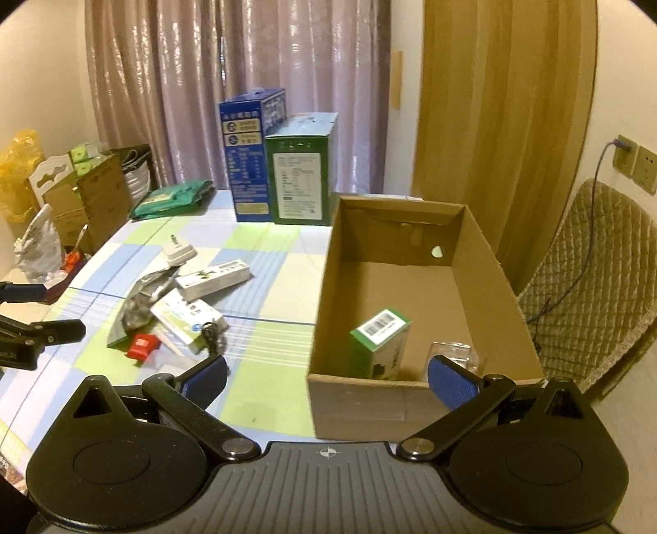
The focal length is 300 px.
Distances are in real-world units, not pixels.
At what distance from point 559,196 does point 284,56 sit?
135.3 cm

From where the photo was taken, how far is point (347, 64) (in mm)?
1180

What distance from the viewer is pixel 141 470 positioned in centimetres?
4.2

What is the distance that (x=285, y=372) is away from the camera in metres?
0.390

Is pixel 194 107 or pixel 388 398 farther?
pixel 194 107

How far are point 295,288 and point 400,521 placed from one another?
0.484 m

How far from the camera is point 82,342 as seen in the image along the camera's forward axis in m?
0.411

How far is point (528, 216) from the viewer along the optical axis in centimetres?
75.3

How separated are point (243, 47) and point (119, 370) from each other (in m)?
1.541

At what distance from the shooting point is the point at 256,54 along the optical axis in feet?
3.886

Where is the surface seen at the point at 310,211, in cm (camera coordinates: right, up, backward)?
(-3.5, 15.5, -64.1)

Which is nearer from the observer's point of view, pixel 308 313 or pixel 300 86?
pixel 308 313

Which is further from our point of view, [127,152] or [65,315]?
[127,152]

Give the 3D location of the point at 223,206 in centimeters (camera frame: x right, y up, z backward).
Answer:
(-27.0, 20.6, -75.6)

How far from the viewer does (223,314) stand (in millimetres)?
472

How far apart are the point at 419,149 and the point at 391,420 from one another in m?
0.645

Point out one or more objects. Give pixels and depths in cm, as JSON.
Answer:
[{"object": "green-and-white box", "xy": [380, 343], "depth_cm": 27.6}, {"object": "cardboard box", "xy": [357, 401], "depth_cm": 24.8}]

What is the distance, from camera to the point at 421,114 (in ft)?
2.057
